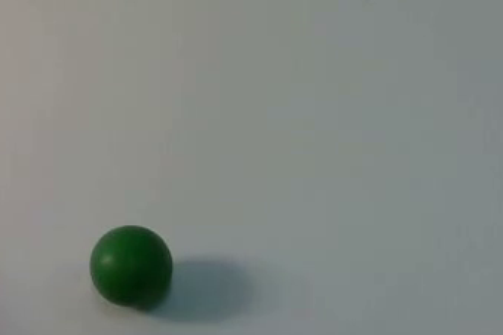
(1) camera fixed. does the ball move left or right to get centred horizontally?
Solution: Right
(2) Is the ball less than 10 centimeters in width? Answer yes or no.
Solution: Yes
